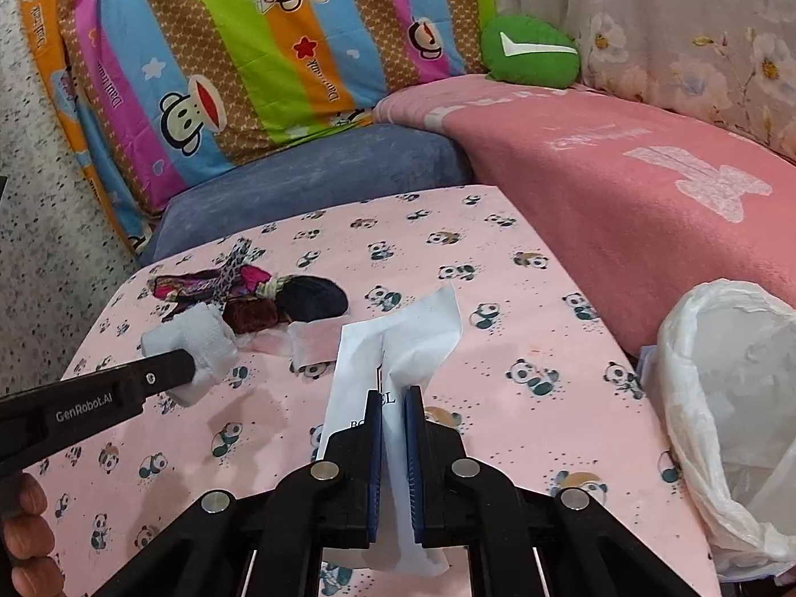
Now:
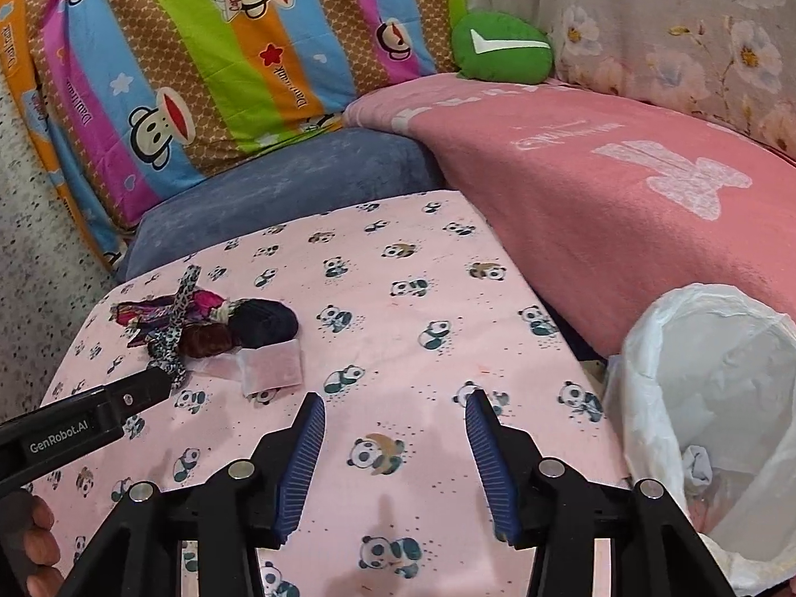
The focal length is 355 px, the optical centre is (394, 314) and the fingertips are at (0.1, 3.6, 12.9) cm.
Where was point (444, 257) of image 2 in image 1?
[488, 245]
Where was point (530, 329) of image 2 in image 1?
[574, 313]
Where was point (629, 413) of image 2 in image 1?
[670, 390]
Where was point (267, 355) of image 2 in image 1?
[318, 329]
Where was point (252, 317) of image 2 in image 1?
[304, 292]
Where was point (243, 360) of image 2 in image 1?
[294, 334]
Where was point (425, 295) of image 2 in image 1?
[472, 279]
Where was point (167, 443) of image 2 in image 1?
[204, 418]
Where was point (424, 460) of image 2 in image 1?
[481, 432]
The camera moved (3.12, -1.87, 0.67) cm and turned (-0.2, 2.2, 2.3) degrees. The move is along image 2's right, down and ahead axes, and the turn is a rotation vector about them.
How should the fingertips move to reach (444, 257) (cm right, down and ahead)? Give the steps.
Match in image 1: (488, 245)
Lens distortion: too large to triangulate
Depth ≈ 35.9 cm
Right of the camera = (x - centre x) * depth / focal length = (444 - 394) * 35.9 / 355 = 5.1 cm
Down from the camera = (y - centre y) * depth / focal length = (257 - 314) * 35.9 / 355 = -5.8 cm
From the fingertips = (right, down, depth) - fingertips = (5.1, -5.8, 35.9) - (0.1, 3.6, 12.9) = (5.0, -9.4, 23.0) cm
Between the fingers? no
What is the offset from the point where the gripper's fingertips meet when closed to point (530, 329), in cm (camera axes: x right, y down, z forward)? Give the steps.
Match in image 1: (574, 313)
Lens distortion: too large to triangulate
Depth ≈ 26.7 cm
Right of the camera ≈ 10.8 cm
Down from the camera ≈ 1.2 cm
From the fingertips = (right, down, depth) - fingertips = (10.8, 1.2, 26.7) - (0.1, 3.6, 12.9) = (10.7, -2.4, 13.8) cm
Between the fingers? no
